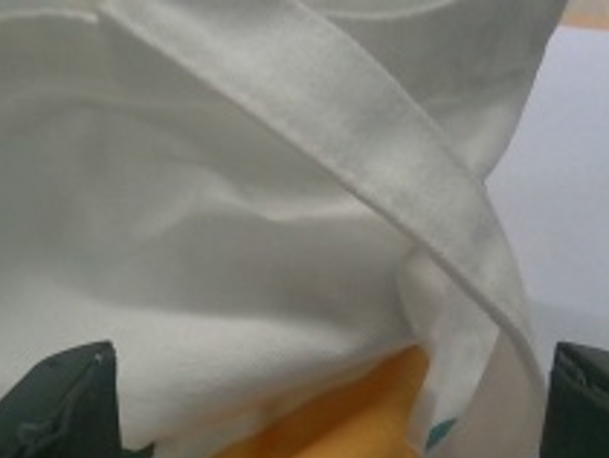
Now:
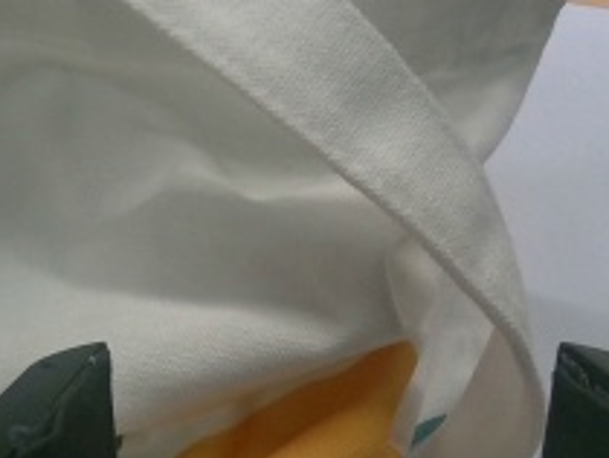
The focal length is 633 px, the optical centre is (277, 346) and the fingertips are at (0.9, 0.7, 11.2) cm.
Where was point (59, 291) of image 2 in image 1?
[95, 309]
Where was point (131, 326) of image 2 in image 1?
[163, 338]
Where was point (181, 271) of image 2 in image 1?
[207, 287]
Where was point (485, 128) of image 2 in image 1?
[485, 148]
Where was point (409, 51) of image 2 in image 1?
[411, 81]
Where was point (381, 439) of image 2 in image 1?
[397, 438]
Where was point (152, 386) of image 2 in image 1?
[185, 393]
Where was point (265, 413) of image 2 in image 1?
[288, 418]
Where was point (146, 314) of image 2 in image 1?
[176, 327]
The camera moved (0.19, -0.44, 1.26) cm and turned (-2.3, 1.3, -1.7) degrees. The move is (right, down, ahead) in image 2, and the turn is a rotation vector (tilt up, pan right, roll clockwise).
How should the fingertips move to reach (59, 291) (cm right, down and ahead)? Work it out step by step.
Same point in image 1: (95, 309)
Lens distortion: small
Without the rotation = (95, 309) rotated by (2.3, -1.3, 1.7) degrees = (80, 277)
Shift in x = 80 - 59 = 21 px
Pixels from centre = 80 - 277 = -197 px
Depth = (focal length × move right - pixels from centre × move ahead) / shift = (633 × 0.19 - (-197) × 1.26) / 21 = (120.27 - (-248.22)) / 21 = 368.49 / 21 = 17.5 cm
Right of the camera = (x - centre x) × depth / focal length = (59 - 277) × 17.5 / 633 = -6.0 cm
Down from the camera = (y - centre y) × depth / focal length = (291 - 346) × 17.5 / 633 = -1.5 cm
Offset = (right, down, depth) - fingertips = (-6.0, -1.5, 17.5) - (0.9, 0.7, 11.2) = (-6.9, -2.2, 6.3) cm
Would closing now pinch that exact spot? no
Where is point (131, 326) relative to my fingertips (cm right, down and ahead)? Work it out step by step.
Same point in image 1: (163, 338)
Lens distortion: small
Without the rotation = (163, 338) rotated by (2.3, -1.3, 1.7) degrees = (149, 309)
Shift in x = 149 - 131 = 18 px
Pixels from centre = 149 - 277 = -128 px
Depth = (focal length × move right - pixels from centre × move ahead) / shift = (633 × 0.19 - (-128) × 1.26) / 18 = (120.27 - (-161.28)) / 18 = 281.55 / 18 = 15.6 cm
Right of the camera = (x - centre x) × depth / focal length = (131 - 277) × 15.6 / 633 = -3.6 cm
Down from the camera = (y - centre y) × depth / focal length = (326 - 346) × 15.6 / 633 = -0.5 cm
Offset = (right, down, depth) - fingertips = (-3.6, -0.5, 15.6) - (0.9, 0.7, 11.2) = (-4.5, -1.2, 4.4) cm
Would closing now pinch that exact spot? no
